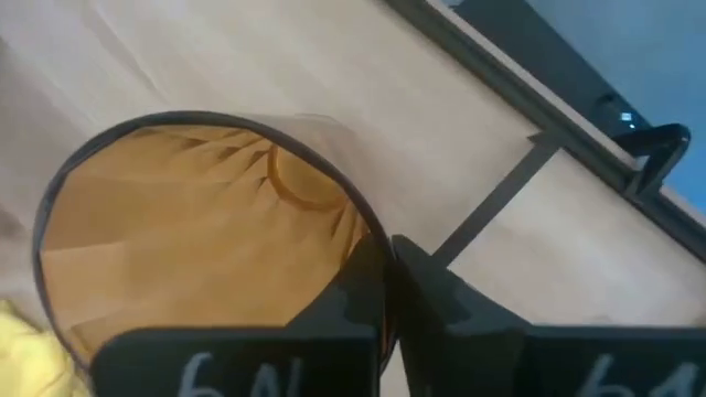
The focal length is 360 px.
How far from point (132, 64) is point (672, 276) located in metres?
0.625

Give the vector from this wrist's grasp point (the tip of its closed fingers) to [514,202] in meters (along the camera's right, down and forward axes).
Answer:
(0.152, -0.014, 0.253)

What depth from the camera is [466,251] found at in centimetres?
37.3

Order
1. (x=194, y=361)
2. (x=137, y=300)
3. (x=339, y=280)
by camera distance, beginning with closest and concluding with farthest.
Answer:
(x=194, y=361)
(x=339, y=280)
(x=137, y=300)

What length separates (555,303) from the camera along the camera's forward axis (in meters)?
0.371

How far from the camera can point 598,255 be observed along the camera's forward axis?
14.36 inches

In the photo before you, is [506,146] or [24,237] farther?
[24,237]

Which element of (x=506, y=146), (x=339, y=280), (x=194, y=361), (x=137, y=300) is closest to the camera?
(x=194, y=361)

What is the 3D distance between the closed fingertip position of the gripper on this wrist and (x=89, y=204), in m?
0.124

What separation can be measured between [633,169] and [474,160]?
0.504 ft

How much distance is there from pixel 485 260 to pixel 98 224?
0.337 m

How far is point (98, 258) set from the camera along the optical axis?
0.143 metres

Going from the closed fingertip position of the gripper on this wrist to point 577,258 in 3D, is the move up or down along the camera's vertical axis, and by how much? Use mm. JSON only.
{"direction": "down", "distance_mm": 44}

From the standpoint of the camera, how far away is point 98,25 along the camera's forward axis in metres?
0.417

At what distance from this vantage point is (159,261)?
0.149m

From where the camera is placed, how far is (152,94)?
0.407m

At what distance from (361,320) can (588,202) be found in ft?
1.260

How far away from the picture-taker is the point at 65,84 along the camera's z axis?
426mm

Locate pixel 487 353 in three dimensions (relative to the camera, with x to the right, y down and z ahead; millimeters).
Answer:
(18, 20, 47)

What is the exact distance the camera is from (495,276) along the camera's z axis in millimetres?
375

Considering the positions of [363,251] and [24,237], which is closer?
[363,251]

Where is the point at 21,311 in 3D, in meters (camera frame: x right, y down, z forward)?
(-0.409, 0.140, 0.437)

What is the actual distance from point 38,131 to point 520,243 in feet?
1.883

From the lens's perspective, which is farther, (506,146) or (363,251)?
(506,146)

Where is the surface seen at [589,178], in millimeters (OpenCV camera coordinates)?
(239, -20, 361)

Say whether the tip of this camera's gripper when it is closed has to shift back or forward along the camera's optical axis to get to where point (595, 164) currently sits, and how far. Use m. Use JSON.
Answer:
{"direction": "forward", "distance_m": 0.242}

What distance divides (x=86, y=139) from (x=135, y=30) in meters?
0.141
